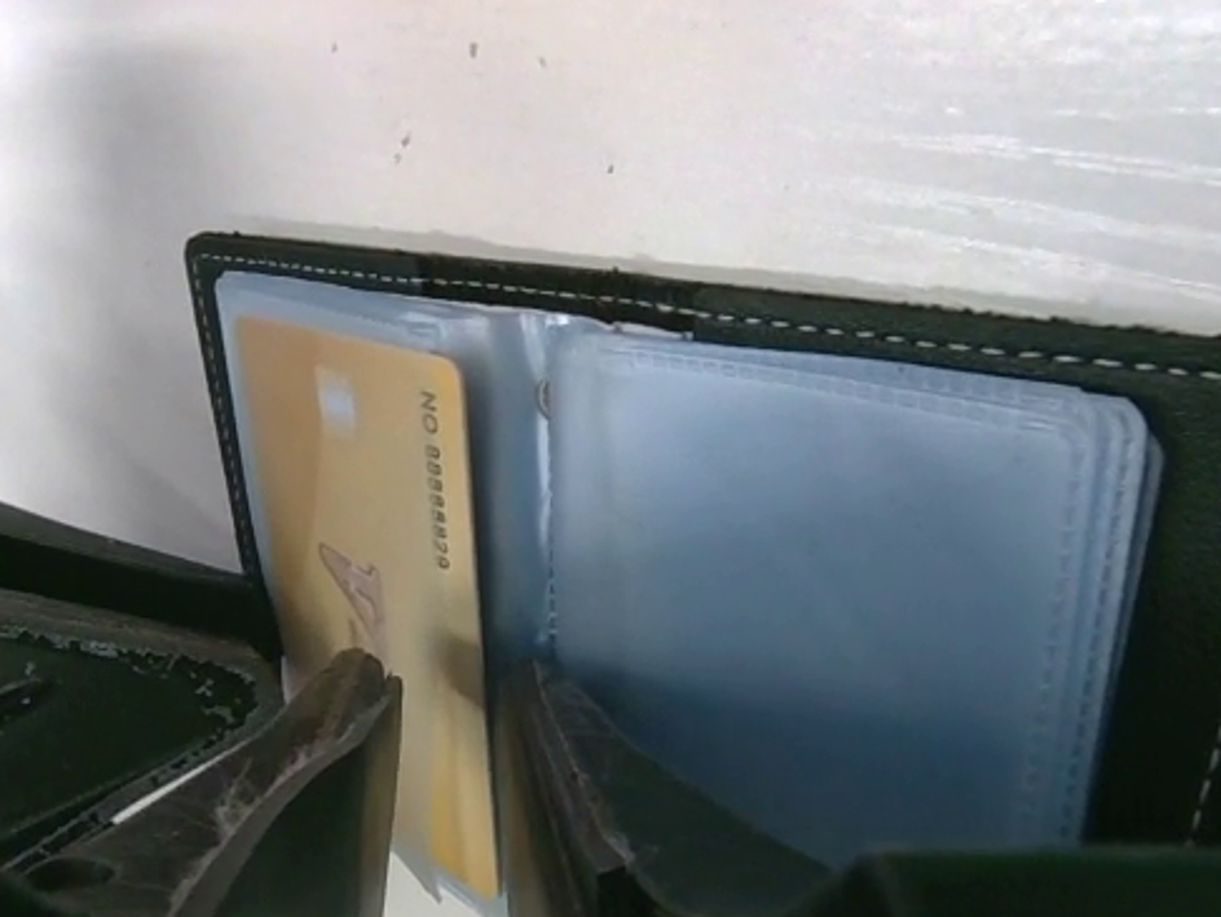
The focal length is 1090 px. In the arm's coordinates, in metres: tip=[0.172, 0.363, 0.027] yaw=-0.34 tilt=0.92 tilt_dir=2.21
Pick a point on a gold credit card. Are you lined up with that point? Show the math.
Gold credit card: pixel (350, 400)
Spot straight below the gripper: (475, 664)
Gap right in the image ≈ -0.027 m
Gap up in the image ≈ 0.033 m
Image right, in the arm's axes = (cos(yaw), sin(yaw)) = (cos(-0.34), sin(-0.34)) = (0.943, -0.333)
Image up, in the arm's axes = (-sin(yaw), cos(yaw)) = (0.333, 0.943)
Move = gap right × image right + gap up × image up = -0.027 × (0.943, -0.333) + 0.033 × (0.333, 0.943) = (-0.014, 0.040) m
New position = tip + move = (0.172, 0.363) + (-0.014, 0.040) = (0.158, 0.403) m
Length of the move = √((-0.014)² + 0.040²) = 0.042 m
Lined up (within 0.02 m)? 0.042 ≥ 0.02, so no
